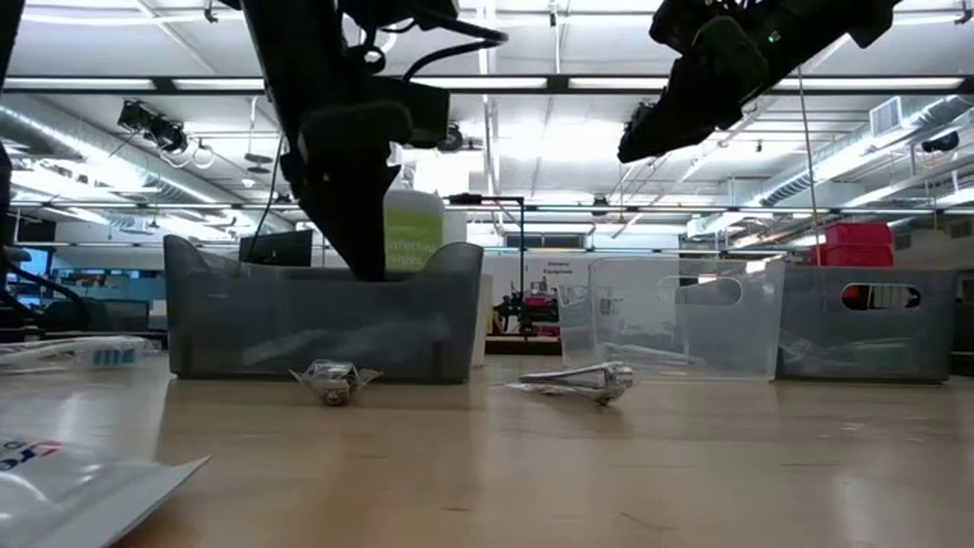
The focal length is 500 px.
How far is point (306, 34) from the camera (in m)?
0.297
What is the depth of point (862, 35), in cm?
39.5
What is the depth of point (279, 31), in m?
0.293
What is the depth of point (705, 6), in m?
0.375
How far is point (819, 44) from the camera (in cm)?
38.6
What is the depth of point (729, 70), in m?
0.328
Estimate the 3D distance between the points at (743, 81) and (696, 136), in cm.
11.5
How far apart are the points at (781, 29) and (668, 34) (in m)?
0.085
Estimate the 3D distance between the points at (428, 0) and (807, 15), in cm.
28.8
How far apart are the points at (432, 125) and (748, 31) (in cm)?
21.6
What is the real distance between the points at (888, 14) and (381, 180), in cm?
39.5
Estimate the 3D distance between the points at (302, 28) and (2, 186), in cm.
30.4
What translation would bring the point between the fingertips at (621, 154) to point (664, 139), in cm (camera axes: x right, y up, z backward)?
2.6, 0.4, 3.2
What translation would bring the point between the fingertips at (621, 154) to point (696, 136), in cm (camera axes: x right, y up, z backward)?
6.8, 1.8, -0.6
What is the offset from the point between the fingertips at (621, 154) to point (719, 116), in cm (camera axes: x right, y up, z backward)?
5.6, 1.3, 6.3
